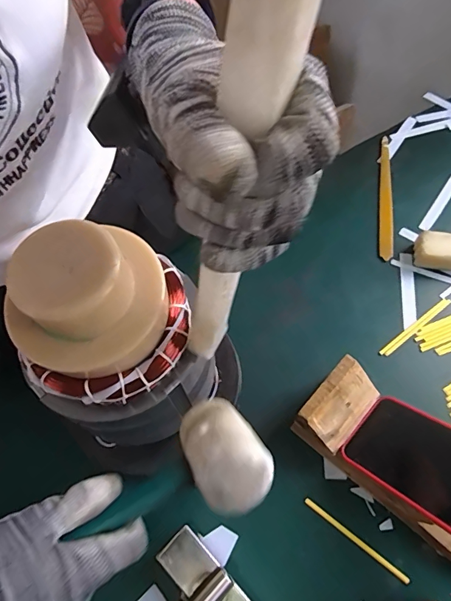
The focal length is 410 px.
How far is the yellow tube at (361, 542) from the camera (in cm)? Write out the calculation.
Edge pixels: (305, 498), (409, 583)
True size ~ 12.9 cm
Size in pixels = sqrt((409 - 305)**2 + (583 - 498)**2) = 134 px
Depth = focal length * true size / size in pixels = 410 * 12.9 / 134 = 39.5 cm
